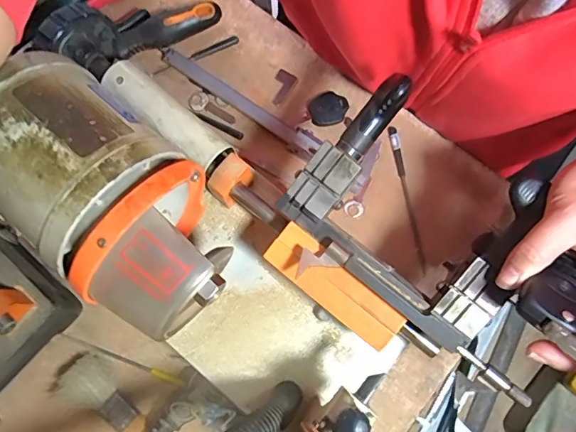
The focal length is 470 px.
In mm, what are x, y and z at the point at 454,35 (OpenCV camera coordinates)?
(95, -103, 269)

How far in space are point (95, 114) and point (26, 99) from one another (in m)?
0.04

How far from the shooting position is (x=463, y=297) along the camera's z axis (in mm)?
289

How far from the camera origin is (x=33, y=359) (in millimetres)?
399

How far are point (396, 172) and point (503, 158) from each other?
104mm

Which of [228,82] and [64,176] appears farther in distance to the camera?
[228,82]

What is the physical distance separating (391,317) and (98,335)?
0.843ft

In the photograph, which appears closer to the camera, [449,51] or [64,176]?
[64,176]

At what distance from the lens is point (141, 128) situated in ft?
0.94

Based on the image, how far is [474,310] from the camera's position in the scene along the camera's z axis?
287 millimetres

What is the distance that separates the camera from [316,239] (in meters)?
0.31

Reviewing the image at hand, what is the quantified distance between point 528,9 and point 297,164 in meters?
0.24

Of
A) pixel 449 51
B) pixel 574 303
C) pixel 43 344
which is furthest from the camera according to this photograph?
pixel 43 344

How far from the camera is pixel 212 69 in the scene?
455 mm

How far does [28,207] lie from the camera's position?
0.26m

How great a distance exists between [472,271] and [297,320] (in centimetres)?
13.6

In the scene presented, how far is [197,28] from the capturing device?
451 mm

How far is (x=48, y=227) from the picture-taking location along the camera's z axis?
254 millimetres

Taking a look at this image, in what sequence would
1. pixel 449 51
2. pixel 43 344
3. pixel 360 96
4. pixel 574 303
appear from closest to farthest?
pixel 574 303 < pixel 449 51 < pixel 43 344 < pixel 360 96

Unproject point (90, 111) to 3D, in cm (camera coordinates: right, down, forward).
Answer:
(-11.5, -6.1, 27.3)

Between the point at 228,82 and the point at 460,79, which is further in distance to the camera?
the point at 228,82

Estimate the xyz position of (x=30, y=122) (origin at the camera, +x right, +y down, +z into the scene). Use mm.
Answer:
(-143, -52, 259)

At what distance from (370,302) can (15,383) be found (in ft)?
1.02
